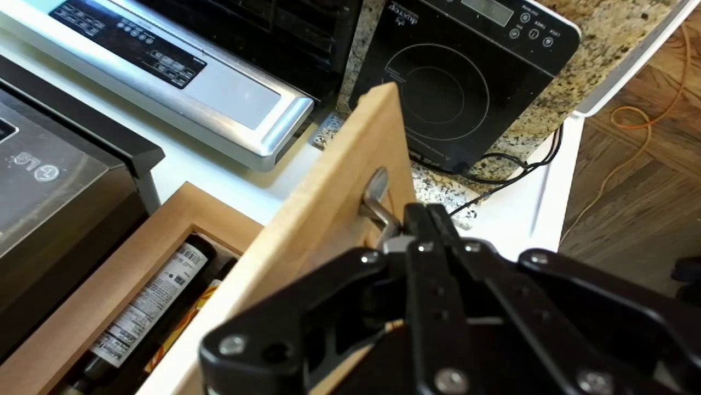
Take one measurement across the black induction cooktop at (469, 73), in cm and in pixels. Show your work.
Physical size ≈ 28.8 cm
Edge pixels: (379, 21), (527, 107)
Size in the image = √((527 - 379)² + (107 - 21)²) = 171 px
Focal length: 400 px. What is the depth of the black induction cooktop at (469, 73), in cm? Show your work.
Depth = focal length × physical size / size in the image = 400 × 28.8 / 171 = 67.4 cm
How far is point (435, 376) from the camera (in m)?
0.069
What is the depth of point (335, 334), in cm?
11.4
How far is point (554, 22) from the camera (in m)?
0.581
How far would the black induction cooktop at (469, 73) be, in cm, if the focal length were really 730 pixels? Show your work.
Depth = focal length × physical size / size in the image = 730 × 28.8 / 171 = 122.9 cm
